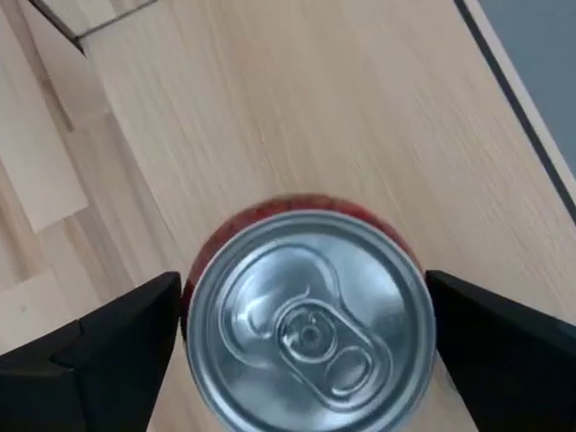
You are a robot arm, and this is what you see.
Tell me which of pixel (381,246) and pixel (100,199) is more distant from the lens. Pixel (100,199).
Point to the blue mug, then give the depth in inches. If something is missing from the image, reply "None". None
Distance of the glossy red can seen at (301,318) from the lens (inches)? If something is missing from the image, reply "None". 3.2 in.
